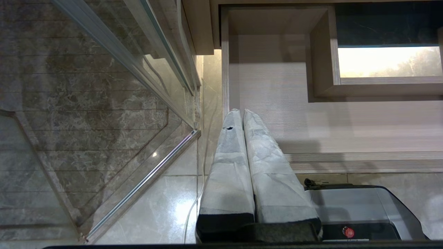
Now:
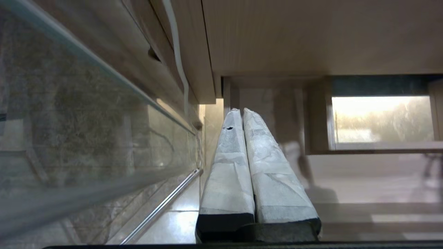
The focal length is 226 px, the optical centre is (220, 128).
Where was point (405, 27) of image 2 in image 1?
out of view
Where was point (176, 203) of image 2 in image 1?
[172, 166]
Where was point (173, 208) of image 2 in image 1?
[170, 172]
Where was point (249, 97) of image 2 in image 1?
[249, 44]
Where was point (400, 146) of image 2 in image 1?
[410, 81]
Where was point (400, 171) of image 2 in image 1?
[409, 119]
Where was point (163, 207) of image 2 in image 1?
[159, 170]
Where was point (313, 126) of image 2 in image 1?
[316, 69]
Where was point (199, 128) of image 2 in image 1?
[197, 89]
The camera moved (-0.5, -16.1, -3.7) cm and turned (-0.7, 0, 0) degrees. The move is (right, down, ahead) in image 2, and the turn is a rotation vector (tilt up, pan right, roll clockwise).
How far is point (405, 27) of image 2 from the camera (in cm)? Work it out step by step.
Match in image 1: out of view, so can't triangulate
Depth: about 30.3 cm
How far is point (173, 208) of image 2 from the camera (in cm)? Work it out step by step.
Match in image 1: (170, 172)
Lens distortion: small
With the camera's turn undone = (170, 172) rotated by (0.7, 0, 0) degrees = (170, 169)
Parallax in y = 169 - 208 = -39 px
Pixels from centre = 169 - 128 = 41 px
Depth = (focal length * move down - pixels from centre * move ahead) / parallax = (226 * (-16.1) - 41 * (-3.7)) / (-39) = (-3638.6 - (-151.7)) / (-39) = -3486.9 / (-39) = 89.4 cm
